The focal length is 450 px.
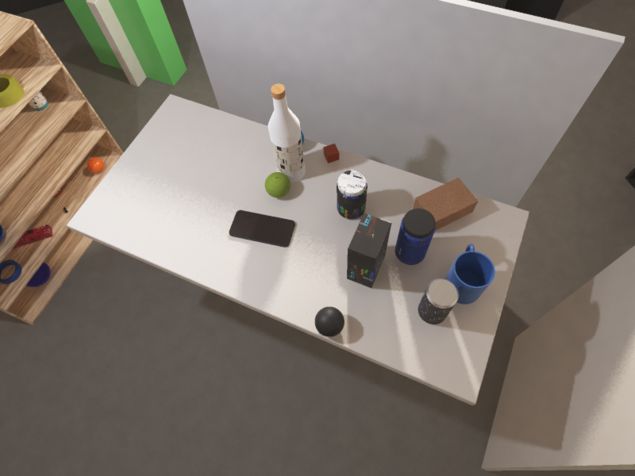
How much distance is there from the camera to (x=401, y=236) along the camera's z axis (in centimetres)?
100.9

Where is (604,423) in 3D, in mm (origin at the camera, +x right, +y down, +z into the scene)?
(595, 384, 934)

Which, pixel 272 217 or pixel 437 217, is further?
pixel 272 217

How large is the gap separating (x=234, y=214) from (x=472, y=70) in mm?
697

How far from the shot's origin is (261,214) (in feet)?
3.837

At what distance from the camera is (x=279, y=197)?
3.856ft

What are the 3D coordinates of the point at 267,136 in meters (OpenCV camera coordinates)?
(-0.146, -0.294, 1.300)

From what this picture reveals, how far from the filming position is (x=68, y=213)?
6.643ft

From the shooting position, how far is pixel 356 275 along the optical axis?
1041 millimetres

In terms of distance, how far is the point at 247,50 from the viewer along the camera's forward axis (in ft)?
4.527

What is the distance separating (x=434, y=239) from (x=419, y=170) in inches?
18.04

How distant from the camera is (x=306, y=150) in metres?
1.269

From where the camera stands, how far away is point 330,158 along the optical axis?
1228mm

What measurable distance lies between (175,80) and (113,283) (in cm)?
126.0

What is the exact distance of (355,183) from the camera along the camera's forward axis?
106.3 centimetres

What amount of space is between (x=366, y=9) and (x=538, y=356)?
119.6 centimetres

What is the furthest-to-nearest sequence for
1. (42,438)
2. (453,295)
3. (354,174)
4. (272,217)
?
(42,438) → (272,217) → (354,174) → (453,295)

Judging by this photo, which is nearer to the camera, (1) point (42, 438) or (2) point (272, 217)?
(2) point (272, 217)

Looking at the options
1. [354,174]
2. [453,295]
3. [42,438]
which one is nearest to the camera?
[453,295]

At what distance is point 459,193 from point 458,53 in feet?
1.096

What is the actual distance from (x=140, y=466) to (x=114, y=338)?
532 mm

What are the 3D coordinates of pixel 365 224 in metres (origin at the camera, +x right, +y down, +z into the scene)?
(0.103, -0.030, 0.962)
